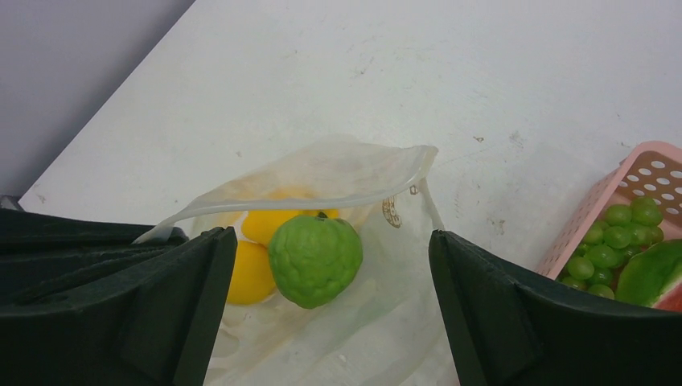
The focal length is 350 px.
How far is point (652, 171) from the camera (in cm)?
28.8
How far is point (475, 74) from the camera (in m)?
0.402
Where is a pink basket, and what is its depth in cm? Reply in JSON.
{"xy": [647, 176], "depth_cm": 29.6}
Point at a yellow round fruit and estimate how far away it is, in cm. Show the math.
Position in the image: (252, 283)
Endpoints: (248, 304), (260, 245)
Apparent span = √((260 − 248)² + (304 − 245)²) = 60 px
True span ≈ 5.8 cm
Depth = focal length × true span / apparent span = 350 × 5.8 / 60 = 33.8 cm
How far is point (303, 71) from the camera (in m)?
0.447
